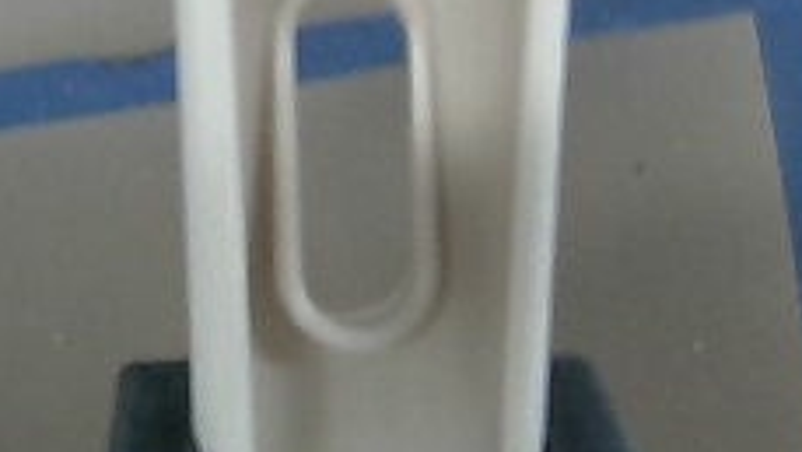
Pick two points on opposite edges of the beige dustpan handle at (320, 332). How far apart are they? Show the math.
Actual size ≈ 3.0 cm
Edge pixels: (194, 332), (548, 332)
Size in the image = 548 - 194 = 354 px
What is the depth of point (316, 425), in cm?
15.5
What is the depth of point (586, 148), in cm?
27.7
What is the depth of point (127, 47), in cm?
27.3
